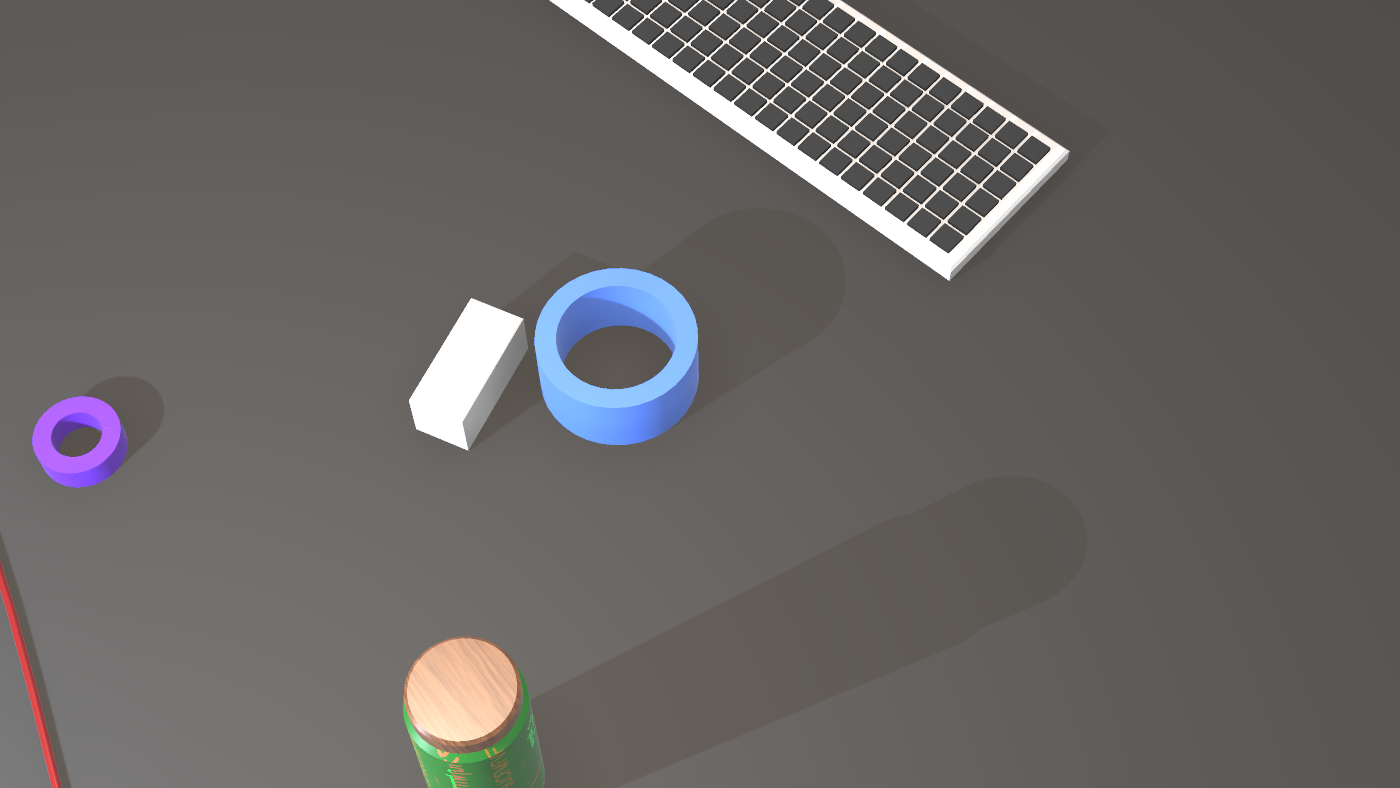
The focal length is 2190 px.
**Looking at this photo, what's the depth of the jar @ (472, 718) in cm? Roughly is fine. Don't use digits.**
one hundred fifteen centimetres

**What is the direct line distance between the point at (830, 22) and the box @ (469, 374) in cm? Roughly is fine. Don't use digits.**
thirty-eight centimetres

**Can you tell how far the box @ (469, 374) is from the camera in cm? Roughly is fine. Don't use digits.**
one hundred thirty-seven centimetres

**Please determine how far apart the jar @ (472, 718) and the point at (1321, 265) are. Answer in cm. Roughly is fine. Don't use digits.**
sixty-six centimetres

